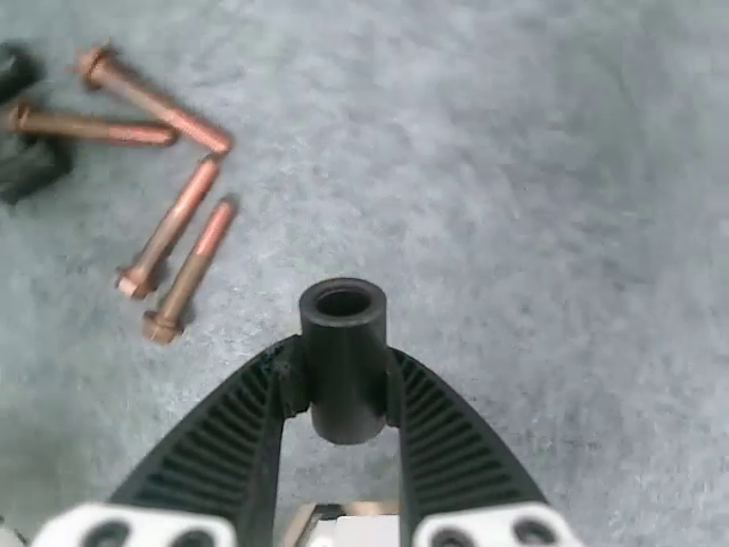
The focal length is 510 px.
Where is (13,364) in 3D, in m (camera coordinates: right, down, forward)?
(-0.188, 0.047, 0.266)

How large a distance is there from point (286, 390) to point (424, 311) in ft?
0.48

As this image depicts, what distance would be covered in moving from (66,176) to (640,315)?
290 mm

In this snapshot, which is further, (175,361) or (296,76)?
(175,361)

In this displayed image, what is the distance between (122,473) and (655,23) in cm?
34.6

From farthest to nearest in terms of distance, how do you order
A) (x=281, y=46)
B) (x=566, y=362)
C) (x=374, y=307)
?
(x=566, y=362), (x=281, y=46), (x=374, y=307)

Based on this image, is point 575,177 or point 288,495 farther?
point 288,495

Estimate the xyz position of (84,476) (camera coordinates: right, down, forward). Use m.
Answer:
(-0.155, 0.108, 0.274)

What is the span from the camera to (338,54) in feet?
0.79

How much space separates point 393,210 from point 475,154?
0.155 feet

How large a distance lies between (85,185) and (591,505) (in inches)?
11.97

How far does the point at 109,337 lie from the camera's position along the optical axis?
263 mm

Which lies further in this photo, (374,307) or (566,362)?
(566,362)

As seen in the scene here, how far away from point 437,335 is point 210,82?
164 millimetres

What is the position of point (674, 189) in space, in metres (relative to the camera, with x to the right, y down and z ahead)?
(0.143, -0.040, 0.247)

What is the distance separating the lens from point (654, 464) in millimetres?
268

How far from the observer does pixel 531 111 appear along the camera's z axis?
24.3 cm

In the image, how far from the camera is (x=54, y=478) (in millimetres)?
275

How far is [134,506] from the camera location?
7.7 cm

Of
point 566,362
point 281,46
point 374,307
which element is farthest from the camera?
point 566,362

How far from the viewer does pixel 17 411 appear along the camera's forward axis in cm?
26.9

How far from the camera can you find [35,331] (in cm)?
26.3

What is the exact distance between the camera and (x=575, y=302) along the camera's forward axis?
0.841 feet
